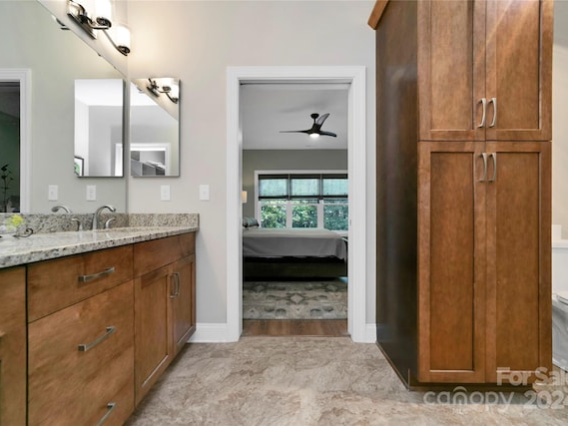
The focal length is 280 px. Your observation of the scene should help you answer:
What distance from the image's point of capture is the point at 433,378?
1.44 metres

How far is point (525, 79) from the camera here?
1.44m

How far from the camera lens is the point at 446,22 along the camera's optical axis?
4.68 feet

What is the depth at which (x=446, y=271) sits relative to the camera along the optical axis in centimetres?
144

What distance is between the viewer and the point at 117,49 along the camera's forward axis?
206 centimetres

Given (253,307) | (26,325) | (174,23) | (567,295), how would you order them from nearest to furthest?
(26,325) < (567,295) < (174,23) < (253,307)

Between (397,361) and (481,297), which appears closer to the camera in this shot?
(481,297)

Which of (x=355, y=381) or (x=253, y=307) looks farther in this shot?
(x=253, y=307)

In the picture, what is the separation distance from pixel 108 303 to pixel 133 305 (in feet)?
0.63

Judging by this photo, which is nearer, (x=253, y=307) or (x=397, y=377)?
(x=397, y=377)

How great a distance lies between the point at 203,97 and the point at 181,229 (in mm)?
1038

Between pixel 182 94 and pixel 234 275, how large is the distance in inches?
56.5

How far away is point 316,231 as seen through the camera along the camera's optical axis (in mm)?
4523

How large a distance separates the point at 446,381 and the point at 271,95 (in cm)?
372

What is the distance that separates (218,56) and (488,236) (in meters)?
2.13

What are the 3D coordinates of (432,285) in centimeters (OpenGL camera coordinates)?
(75, -37, -144)

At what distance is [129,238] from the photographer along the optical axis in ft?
4.01

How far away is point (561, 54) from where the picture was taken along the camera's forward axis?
2.18 meters

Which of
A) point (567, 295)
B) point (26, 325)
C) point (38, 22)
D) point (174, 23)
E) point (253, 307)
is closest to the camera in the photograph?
point (26, 325)

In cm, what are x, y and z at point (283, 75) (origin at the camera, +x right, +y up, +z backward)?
(-1, 103, -213)

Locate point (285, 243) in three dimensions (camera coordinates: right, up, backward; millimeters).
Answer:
(24, -431, -3962)

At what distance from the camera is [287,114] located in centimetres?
484

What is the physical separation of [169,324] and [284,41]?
212 centimetres
